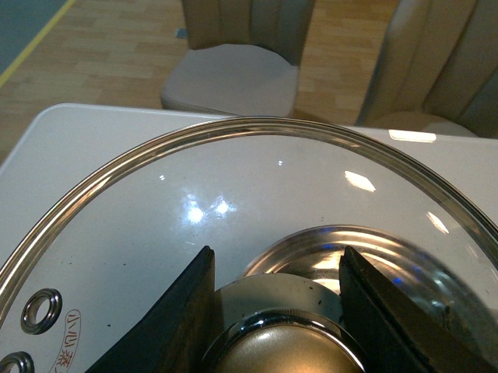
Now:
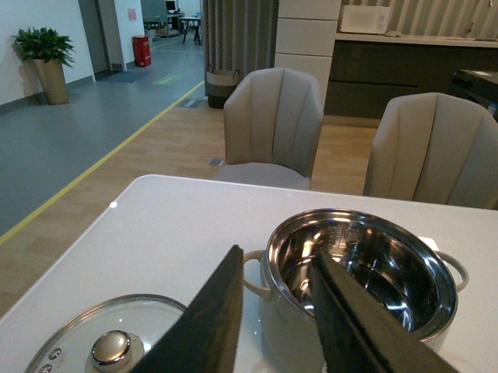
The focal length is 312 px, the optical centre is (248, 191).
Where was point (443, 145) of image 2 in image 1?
[490, 23]
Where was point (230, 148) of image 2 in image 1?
[193, 26]
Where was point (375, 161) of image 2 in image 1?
[389, 52]
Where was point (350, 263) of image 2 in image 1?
hidden
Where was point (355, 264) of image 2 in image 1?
hidden
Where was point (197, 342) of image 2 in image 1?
on the gripper
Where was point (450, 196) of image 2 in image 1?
[477, 94]
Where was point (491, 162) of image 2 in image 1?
out of view
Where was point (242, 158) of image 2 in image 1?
[210, 41]
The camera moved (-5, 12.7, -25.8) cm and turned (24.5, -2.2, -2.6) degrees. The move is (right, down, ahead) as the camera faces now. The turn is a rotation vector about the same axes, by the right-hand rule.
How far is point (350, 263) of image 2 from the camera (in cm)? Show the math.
Same point in image 1: hidden, so can't triangulate
Estimated depth ≈ 49.1 cm
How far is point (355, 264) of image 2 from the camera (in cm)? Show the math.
Same point in image 1: hidden, so can't triangulate
Estimated depth ≈ 48.6 cm
